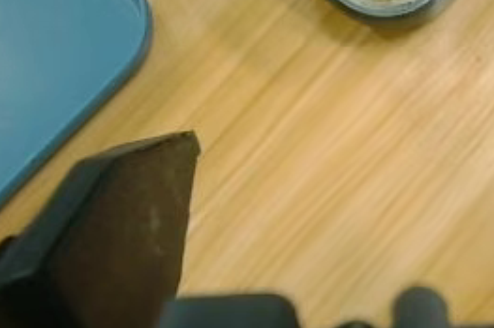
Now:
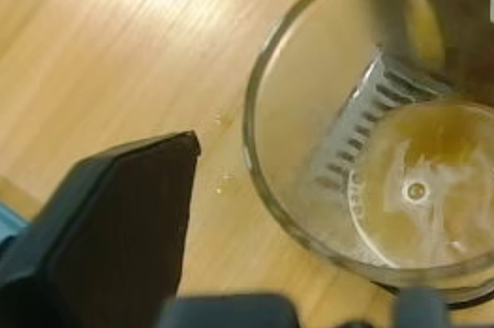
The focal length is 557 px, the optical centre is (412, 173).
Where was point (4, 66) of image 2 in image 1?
out of view
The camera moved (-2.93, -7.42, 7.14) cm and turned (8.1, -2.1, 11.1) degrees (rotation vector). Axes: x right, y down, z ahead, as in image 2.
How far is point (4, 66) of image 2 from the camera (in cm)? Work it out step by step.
Same point in image 1: out of view, so can't triangulate
Depth by eye ≈ 26.2 cm
